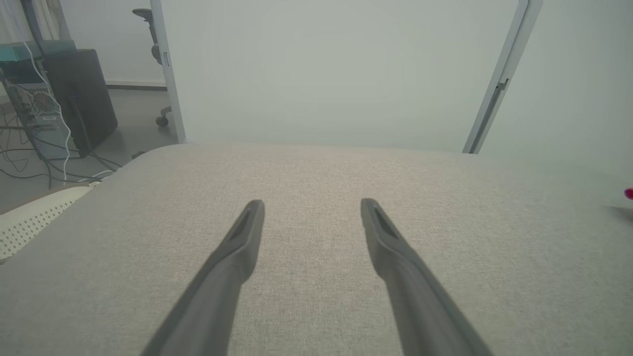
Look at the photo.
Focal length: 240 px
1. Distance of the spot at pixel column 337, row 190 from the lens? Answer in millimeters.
Estimated at 343mm.
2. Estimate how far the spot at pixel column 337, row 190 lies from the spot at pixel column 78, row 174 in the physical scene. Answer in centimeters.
Just about 133.1cm.
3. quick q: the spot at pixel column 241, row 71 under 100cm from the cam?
Yes
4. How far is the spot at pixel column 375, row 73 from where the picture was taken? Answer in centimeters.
Its depth is about 66.6cm.
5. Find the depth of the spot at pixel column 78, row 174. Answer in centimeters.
It's 107.8cm away.
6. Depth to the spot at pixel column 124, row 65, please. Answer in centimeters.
About 216.1cm.
